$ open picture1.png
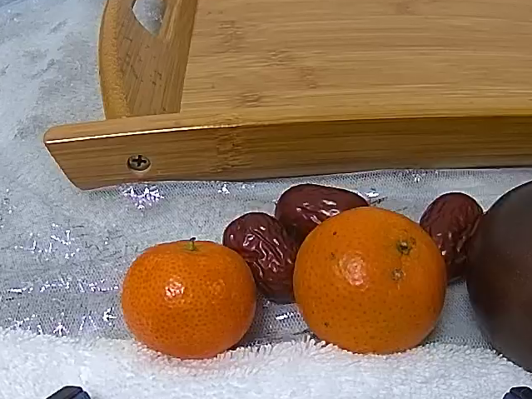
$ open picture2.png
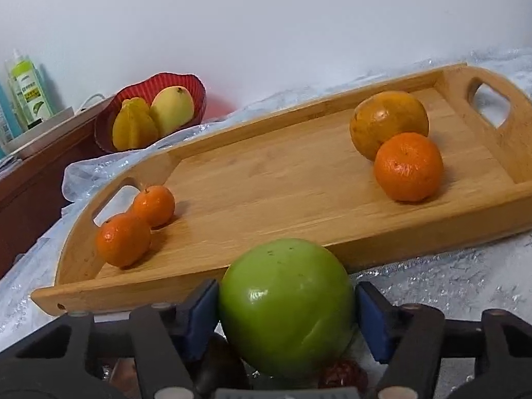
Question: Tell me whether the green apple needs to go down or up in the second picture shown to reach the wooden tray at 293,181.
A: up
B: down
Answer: A

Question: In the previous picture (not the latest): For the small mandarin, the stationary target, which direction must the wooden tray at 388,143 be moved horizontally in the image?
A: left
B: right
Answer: A

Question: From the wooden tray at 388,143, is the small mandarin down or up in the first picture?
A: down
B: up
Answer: A

